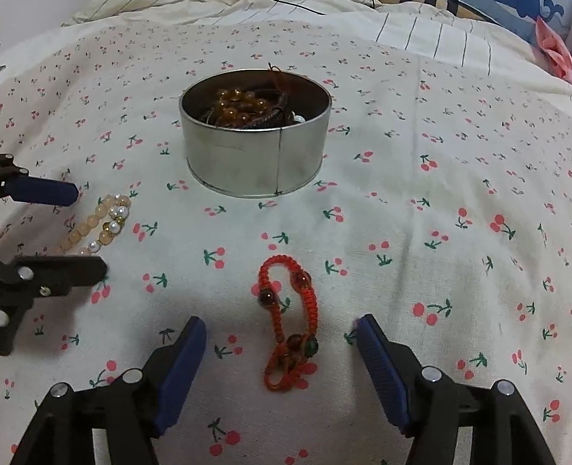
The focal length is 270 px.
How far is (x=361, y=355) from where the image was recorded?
3.97 inches

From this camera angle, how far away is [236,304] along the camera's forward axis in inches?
4.67

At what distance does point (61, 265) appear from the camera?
0.09 metres

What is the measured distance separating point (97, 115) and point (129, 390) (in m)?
0.30

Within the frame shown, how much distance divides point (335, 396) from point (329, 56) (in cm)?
36.1

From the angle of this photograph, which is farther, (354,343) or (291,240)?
(291,240)

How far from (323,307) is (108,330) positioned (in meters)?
0.11

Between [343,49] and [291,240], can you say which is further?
[343,49]

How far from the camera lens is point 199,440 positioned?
0.268 ft

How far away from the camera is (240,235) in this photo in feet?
0.46

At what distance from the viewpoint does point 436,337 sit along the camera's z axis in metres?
0.10

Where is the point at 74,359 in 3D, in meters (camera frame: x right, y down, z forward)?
(-0.108, 0.062, 0.097)

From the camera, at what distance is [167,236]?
13.8cm

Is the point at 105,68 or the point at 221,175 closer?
the point at 221,175

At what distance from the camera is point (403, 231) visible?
135mm

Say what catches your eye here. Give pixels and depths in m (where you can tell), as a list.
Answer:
- bead bracelet (102, 222)
- cherry-print sheet (458, 266): 0.116 m
- red braided cord bracelet (311, 306)
- tin (236, 164): 0.147 m

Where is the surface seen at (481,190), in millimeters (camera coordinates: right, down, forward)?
(132, -31, 150)

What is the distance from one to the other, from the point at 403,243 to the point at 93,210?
0.19 m
